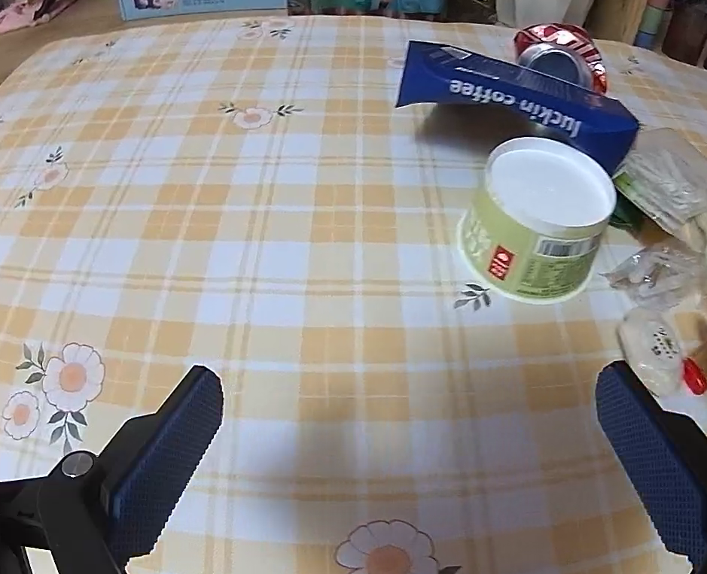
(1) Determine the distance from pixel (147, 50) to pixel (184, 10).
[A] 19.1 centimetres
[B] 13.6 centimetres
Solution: [A]
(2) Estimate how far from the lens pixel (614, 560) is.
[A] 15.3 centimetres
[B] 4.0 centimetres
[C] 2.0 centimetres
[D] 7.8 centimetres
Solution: [A]
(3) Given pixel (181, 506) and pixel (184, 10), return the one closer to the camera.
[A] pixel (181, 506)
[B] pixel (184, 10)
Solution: [A]
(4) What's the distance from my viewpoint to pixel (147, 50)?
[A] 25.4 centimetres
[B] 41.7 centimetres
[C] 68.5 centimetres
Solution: [B]
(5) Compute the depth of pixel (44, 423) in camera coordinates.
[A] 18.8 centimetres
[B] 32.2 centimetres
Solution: [A]
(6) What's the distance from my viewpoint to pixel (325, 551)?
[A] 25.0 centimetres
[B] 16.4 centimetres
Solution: [B]
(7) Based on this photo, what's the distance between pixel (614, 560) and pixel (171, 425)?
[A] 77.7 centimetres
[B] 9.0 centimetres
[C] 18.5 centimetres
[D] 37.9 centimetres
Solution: [C]
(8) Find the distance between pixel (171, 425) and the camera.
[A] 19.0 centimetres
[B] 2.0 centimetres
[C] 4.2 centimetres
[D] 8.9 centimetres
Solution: [D]
